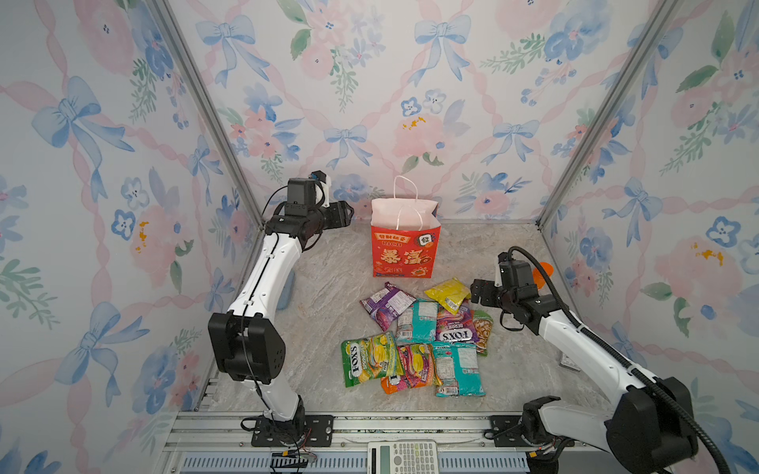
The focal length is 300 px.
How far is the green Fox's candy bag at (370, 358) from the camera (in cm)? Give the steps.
Endpoints: (365, 336), (374, 379)
Actual size: about 12.3 cm
Apparent size = sqrt((374 - 365)^2 + (379 - 336)^2) = 44 px
Distance from the camera = focal length * actual size / apparent size = 300 * 12.3 / 44 = 83.9 cm
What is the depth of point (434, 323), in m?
0.908
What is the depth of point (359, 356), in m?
0.855
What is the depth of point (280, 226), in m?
0.584
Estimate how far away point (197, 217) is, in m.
0.854
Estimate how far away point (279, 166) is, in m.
1.073
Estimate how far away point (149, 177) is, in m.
0.667
